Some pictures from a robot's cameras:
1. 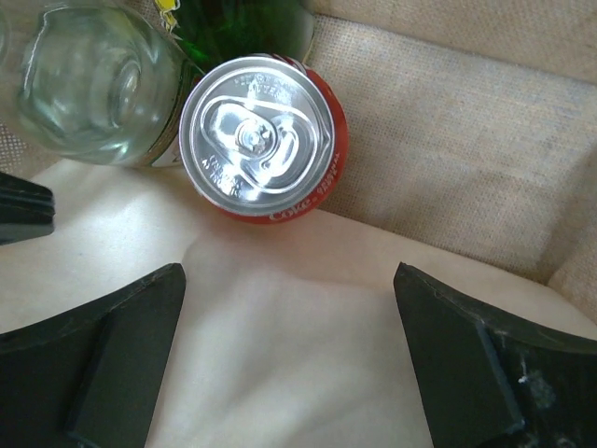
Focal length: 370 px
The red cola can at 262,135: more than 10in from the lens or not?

no

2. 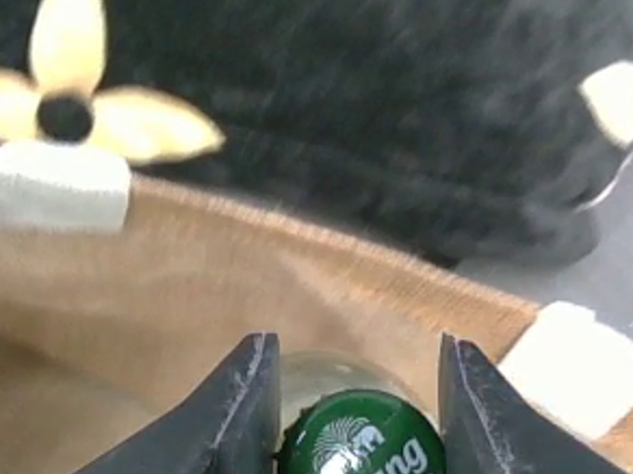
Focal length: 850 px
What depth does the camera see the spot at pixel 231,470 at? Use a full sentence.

From the viewpoint of this photo, the spot at pixel 231,470 is 3.4in away.

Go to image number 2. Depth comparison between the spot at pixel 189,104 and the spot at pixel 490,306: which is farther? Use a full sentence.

Ranking the spot at pixel 189,104 and the spot at pixel 490,306 by depth, the farther comes out as the spot at pixel 189,104.

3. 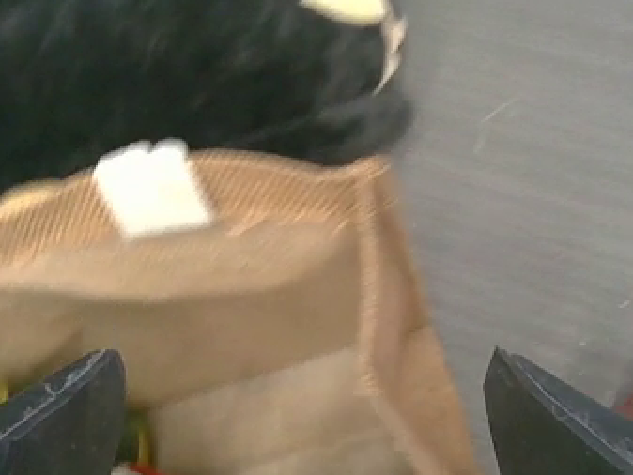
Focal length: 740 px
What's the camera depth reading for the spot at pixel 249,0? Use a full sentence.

The range from the camera to the spot at pixel 249,0 is 18.9in.

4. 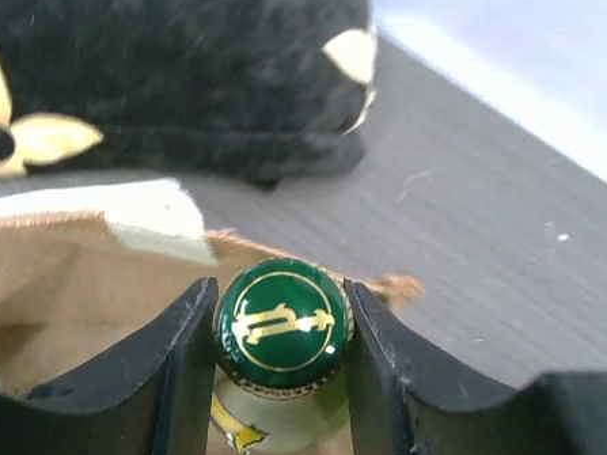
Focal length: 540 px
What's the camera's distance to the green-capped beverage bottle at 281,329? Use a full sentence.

The picture puts the green-capped beverage bottle at 281,329 at a depth of 4.9in.

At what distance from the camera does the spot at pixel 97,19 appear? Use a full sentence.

Judging by eye, the spot at pixel 97,19 is 16.0in from the camera.

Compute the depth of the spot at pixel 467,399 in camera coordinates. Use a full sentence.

Judging by eye, the spot at pixel 467,399 is 2.7in from the camera.

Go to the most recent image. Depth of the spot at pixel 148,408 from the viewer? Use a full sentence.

Relative to the camera, the spot at pixel 148,408 sits at a depth of 2.9in.

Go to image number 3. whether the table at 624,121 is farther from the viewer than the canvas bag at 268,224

yes

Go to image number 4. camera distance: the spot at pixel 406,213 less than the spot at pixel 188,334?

no

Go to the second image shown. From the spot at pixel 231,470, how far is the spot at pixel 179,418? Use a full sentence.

The straight-line distance between the spot at pixel 231,470 and the spot at pixel 179,418 is 0.8in.

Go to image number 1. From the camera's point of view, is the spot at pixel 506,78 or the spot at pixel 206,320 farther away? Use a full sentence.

Comparing the spot at pixel 506,78 and the spot at pixel 206,320, the more distant object is the spot at pixel 506,78.

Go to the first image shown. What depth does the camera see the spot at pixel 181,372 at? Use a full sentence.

The camera sees the spot at pixel 181,372 at a depth of 5.2in.

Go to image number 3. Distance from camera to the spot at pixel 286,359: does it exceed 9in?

yes

